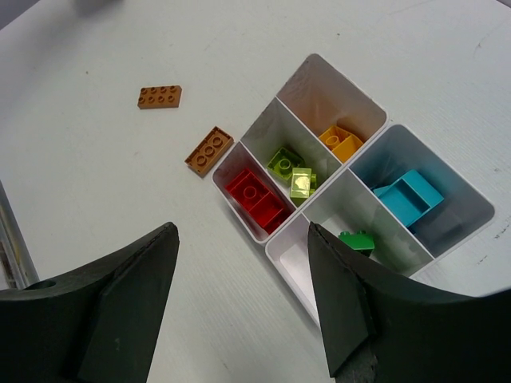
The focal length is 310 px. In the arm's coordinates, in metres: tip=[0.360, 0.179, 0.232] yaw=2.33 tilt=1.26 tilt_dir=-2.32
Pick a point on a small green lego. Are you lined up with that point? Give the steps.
Small green lego: pixel (361, 241)
Spot straight below the gripper: (280, 271)
Gap right in the picture ≈ 0.076 m
Gap up in the picture ≈ 0.028 m
Picture right, in the arm's axes = (cos(yaw), sin(yaw)) = (cos(2.33), sin(2.33)) = (-0.688, 0.725)
Picture up, in the arm's axes = (-sin(yaw), cos(yaw)) = (-0.725, -0.688)
Move = gap right × picture right + gap up × picture up = 0.076 × (-0.688, 0.725) + 0.028 × (-0.725, -0.688) = (-0.073, 0.036) m
New position = tip + move = (0.360, 0.179) + (-0.073, 0.036) = (0.287, 0.215) m
Length of the move = √((-0.073)² + 0.036²) = 0.081 m
Lined up (within 0.02 m)? 0.081 ≥ 0.02, so no
